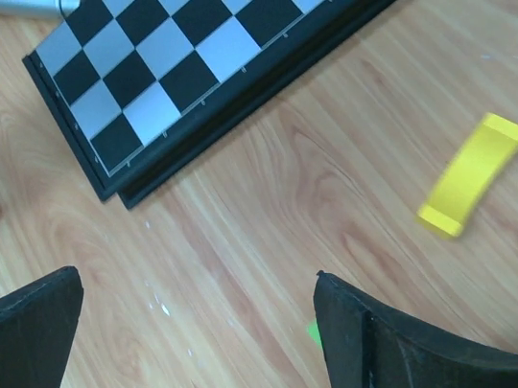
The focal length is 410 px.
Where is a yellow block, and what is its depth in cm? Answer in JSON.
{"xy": [474, 172], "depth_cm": 26.0}
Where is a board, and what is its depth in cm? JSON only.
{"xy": [194, 67], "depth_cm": 29.9}
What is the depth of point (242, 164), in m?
0.321
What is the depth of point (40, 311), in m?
0.113
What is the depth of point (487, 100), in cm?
27.1
